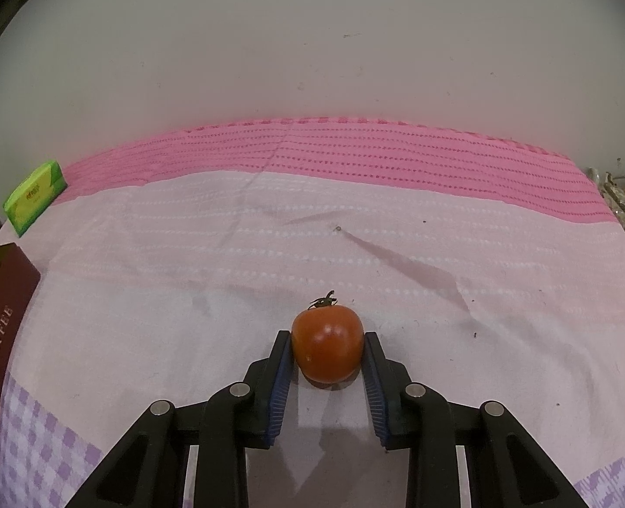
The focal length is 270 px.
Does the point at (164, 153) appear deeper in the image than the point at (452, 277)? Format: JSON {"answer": true}
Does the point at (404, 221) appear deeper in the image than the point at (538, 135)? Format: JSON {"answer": false}
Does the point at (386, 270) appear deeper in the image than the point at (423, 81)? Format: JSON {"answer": false}
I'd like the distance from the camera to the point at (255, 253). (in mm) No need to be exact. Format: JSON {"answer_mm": 166}
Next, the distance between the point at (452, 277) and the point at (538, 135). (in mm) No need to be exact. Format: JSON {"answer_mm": 344}
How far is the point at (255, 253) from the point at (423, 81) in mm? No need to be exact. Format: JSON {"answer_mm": 297}
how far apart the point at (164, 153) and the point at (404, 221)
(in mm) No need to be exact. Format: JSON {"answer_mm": 314}
